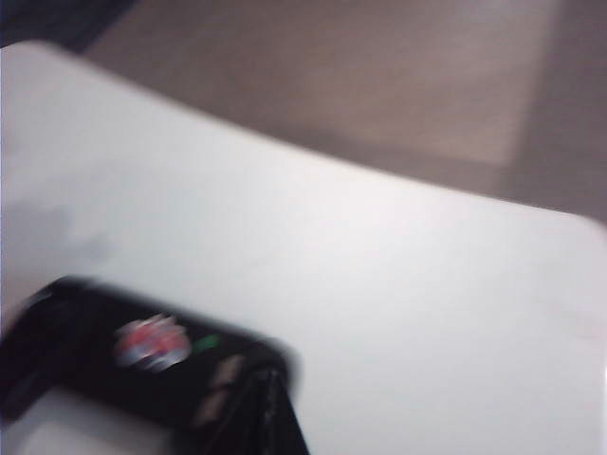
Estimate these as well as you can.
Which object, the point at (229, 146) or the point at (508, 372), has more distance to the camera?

the point at (229, 146)

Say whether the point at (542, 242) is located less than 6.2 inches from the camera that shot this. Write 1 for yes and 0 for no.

0

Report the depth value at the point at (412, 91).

59.8 inches

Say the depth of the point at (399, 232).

15.6 inches

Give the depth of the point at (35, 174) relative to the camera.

17.2 inches

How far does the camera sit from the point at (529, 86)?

59.5 inches

